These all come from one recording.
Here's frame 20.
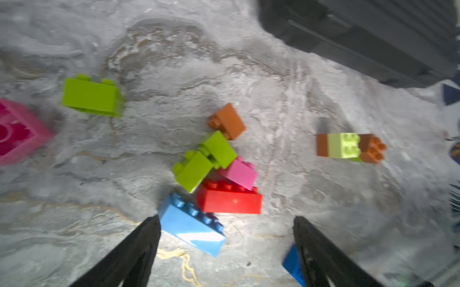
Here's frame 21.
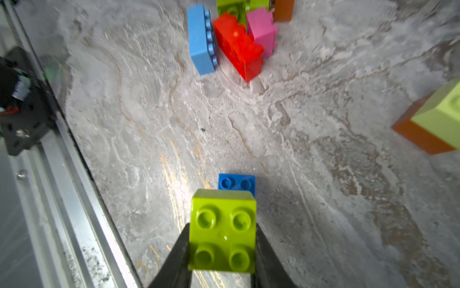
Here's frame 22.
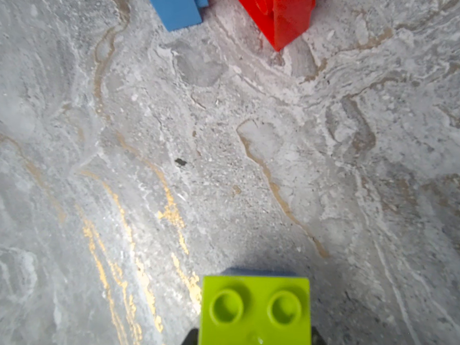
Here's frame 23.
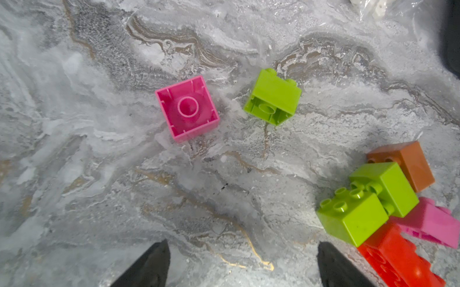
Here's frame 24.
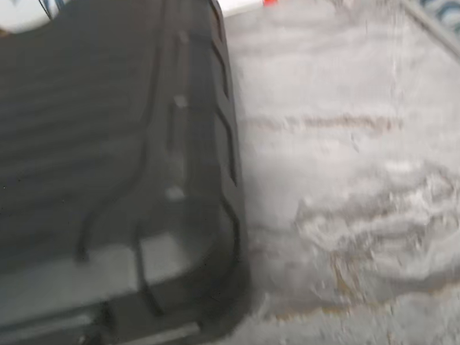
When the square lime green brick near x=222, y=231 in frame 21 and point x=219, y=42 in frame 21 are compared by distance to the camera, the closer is the square lime green brick near x=222, y=231 in frame 21.
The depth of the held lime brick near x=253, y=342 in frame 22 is 3.0 inches.
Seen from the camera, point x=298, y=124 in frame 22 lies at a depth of 4.9 inches.
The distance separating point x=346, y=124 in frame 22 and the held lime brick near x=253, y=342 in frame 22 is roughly 3.6 inches.
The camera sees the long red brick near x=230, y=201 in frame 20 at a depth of 6.4 inches.
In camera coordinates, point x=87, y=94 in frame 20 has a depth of 4.8 inches.
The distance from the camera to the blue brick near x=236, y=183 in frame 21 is 5.3 inches.
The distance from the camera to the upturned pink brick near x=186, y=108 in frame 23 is 5.2 inches.
